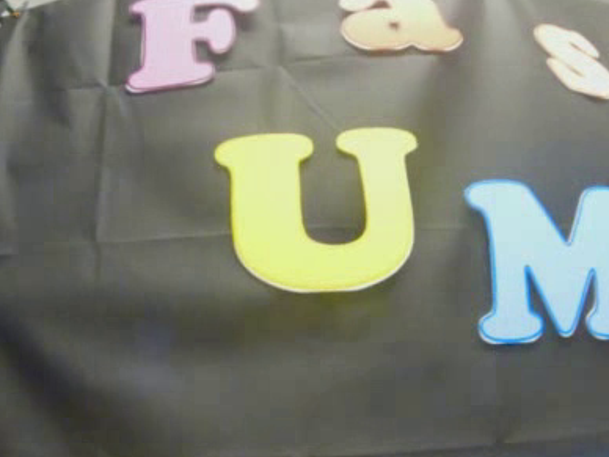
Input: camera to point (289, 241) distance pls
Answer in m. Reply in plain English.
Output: Point (289, 241) has a depth from the camera of 0.861 m.
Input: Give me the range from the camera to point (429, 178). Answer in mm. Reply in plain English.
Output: From the viewpoint of this photo, point (429, 178) is 915 mm away.
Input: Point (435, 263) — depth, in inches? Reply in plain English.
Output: Point (435, 263) appears at a camera distance of 33.5 in.
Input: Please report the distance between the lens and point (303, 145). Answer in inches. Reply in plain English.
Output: The distance between the lens and point (303, 145) is 37.0 in.
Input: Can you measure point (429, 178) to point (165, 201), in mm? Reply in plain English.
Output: Taking depth into account, point (429, 178) and point (165, 201) are 482 mm apart.
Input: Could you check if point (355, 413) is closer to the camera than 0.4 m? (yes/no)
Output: no
